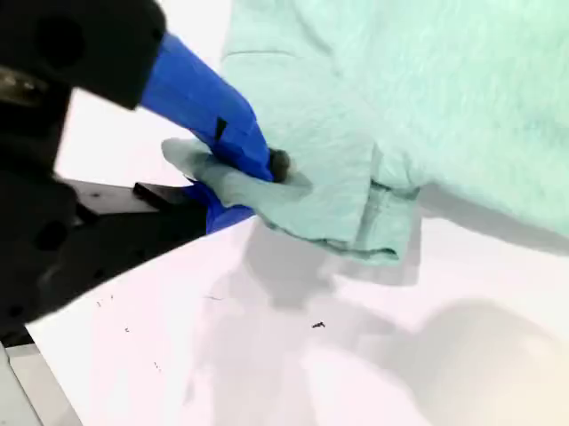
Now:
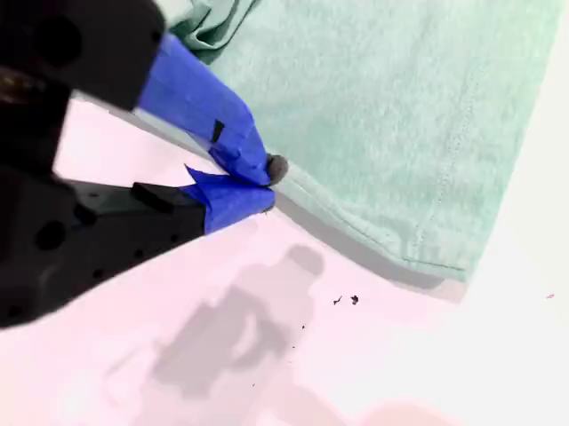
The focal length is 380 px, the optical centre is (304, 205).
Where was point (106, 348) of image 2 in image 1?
out of view
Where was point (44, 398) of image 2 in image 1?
out of view
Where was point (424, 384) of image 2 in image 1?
out of view
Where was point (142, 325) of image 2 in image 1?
out of view
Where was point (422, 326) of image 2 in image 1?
out of view
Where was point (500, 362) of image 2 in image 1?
out of view
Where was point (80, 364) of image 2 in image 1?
out of view
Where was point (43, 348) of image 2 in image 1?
out of view
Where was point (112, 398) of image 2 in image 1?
out of view
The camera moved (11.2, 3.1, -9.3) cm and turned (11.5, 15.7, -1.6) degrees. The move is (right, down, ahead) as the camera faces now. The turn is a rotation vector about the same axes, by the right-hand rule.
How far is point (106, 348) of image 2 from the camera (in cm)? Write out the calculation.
In image 1: out of view, so can't triangulate
Estimated depth ≈ 17.3 cm
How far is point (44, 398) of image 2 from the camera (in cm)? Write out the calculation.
In image 1: out of view, so can't triangulate
Estimated depth ≈ 17.7 cm
